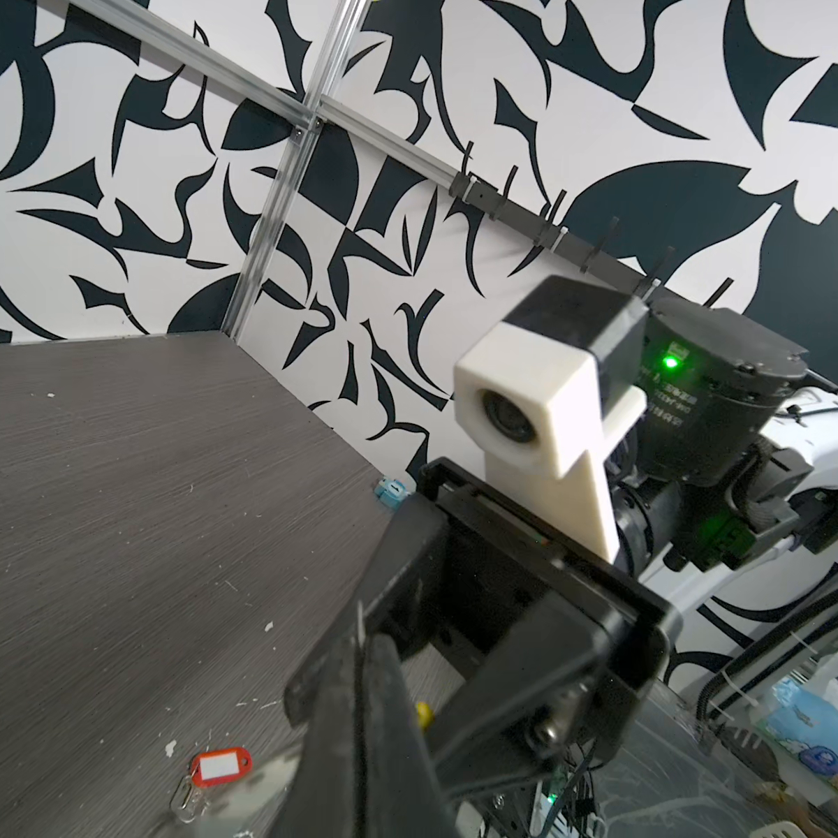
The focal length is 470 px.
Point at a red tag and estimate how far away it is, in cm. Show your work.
Position in the image: (221, 766)
Edges: (190, 774), (251, 759)
Span in pixels = sqrt((251 - 190)**2 + (774 - 759)**2) = 63 px
Real span ~ 4.6 cm
Distance from the camera = focal length * real span / span in pixels = 470 * 4.6 / 63 = 34.3 cm
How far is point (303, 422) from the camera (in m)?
0.834
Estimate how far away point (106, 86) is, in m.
0.584
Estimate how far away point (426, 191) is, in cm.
78.3
